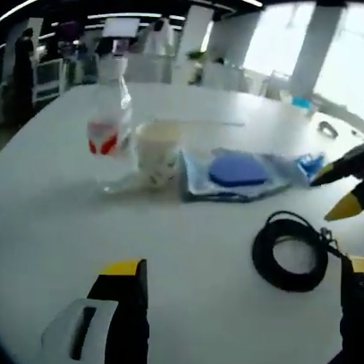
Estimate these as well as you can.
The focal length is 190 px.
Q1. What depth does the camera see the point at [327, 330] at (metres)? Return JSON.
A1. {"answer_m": 0.110}

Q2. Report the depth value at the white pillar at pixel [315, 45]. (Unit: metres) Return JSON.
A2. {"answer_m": 1.814}

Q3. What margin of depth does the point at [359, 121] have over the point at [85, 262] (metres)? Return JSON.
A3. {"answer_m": 1.269}

